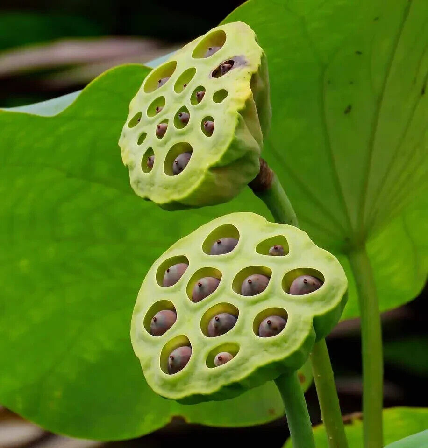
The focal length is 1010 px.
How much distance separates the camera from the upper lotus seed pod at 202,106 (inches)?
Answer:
about 17.7 in
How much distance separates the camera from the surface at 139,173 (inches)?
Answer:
about 18.3 in
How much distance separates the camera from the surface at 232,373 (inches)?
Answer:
about 15.2 in
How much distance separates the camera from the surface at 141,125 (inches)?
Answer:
about 18.9 in
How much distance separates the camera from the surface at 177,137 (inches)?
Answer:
about 17.9 in
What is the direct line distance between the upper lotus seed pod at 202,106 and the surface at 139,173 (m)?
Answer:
about 0.044 m
